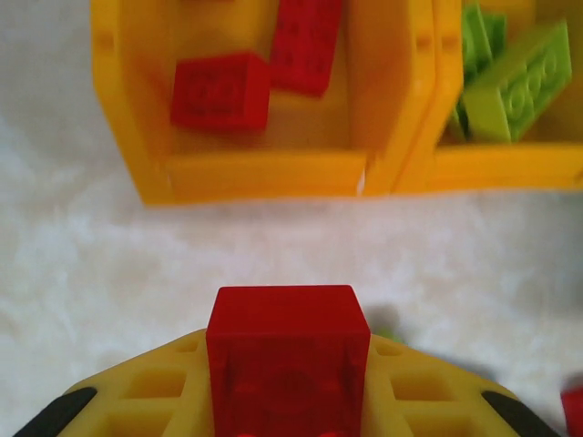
Give an estimate of the distance between the surface at [414, 347] and the surface at [76, 116]. Report lengths in mm. A rough figure will do. Use a full sentence.
As the crow flies, the surface at [414, 347] to the surface at [76, 116] is 234 mm.
From this vantage point, how far off is the surface at [469, 137]? Report lengths in mm. A rough figure will do. Use a full sentence.
The depth at the surface at [469, 137] is 198 mm.
Is the surface at [214, 317] nearer to the camera than the surface at [414, 347], or the other way round? Use a full sentence.
Weighing the surface at [414, 347] against the surface at [214, 317] for camera distance, the nearer is the surface at [214, 317].
Between the surface at [214, 317] and the surface at [192, 119], how far is it? Report lengths in mm. A rough figure will do. Use a full sentence.
The segment joining the surface at [192, 119] and the surface at [214, 317] has a length of 137 mm.
